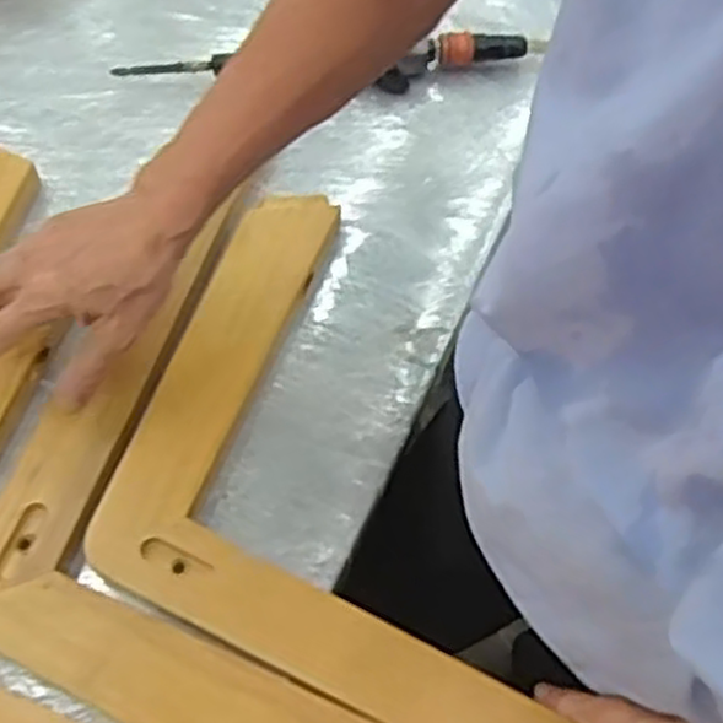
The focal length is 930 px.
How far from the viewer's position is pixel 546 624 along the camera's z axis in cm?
52.7

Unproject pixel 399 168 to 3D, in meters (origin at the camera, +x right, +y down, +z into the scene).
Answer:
(0.031, -0.155, 0.740)

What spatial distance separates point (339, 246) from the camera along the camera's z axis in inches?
27.45

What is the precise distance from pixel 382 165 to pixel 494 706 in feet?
1.34

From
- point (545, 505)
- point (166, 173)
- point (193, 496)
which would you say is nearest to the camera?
point (545, 505)

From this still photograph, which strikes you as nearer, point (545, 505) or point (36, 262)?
point (545, 505)

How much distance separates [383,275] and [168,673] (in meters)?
0.31

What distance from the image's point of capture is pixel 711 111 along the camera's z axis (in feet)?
0.82

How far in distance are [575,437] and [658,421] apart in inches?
1.94

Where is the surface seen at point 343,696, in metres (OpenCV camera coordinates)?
(-0.011, 0.195, 0.549)

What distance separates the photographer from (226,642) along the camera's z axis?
0.56 m

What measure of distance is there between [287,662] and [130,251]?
0.847 ft

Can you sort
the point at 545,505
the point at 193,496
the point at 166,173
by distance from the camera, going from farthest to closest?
the point at 193,496
the point at 166,173
the point at 545,505

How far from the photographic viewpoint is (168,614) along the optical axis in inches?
22.20

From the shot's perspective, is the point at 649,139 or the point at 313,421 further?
the point at 313,421

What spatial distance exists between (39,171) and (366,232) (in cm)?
25.7

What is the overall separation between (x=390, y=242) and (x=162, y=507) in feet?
0.86

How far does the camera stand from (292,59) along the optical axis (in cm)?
47.1

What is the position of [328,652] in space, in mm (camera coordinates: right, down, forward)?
(-20, 173, 560)

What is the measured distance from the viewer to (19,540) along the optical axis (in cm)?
57.9

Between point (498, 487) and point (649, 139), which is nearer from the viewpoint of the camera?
point (649, 139)

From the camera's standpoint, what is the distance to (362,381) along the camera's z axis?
66.2 cm

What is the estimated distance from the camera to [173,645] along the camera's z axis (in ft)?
1.83
